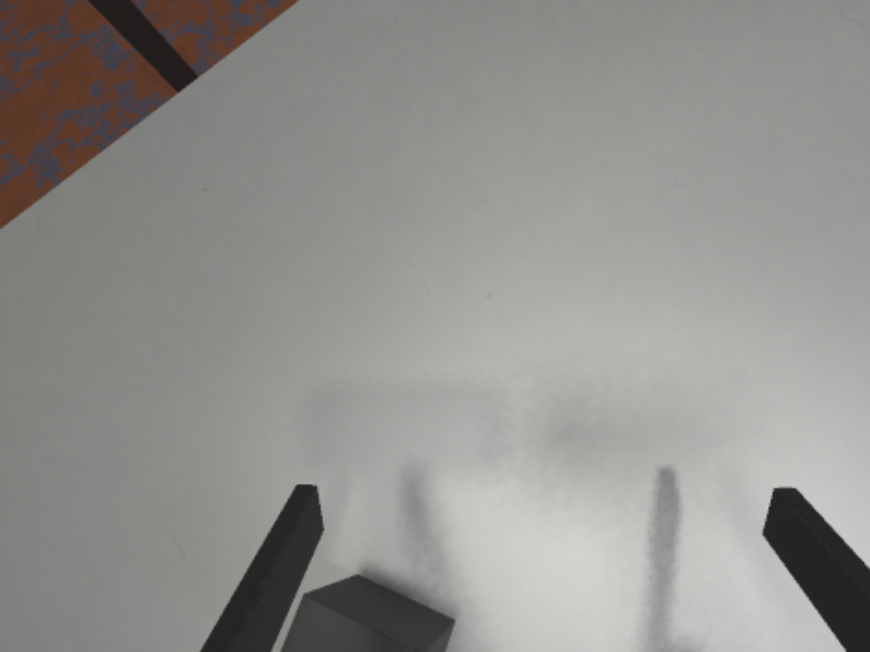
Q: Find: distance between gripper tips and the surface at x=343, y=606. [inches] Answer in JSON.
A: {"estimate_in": 2.3}
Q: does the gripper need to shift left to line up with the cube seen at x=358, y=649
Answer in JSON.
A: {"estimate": true}
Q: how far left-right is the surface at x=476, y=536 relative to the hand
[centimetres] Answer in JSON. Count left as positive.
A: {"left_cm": 1.3}
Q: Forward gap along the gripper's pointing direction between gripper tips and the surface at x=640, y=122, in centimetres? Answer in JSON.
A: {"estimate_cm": 11.0}
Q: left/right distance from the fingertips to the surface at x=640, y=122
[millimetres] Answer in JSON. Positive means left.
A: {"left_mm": -41}
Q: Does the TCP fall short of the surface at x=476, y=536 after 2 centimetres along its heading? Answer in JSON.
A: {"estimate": true}
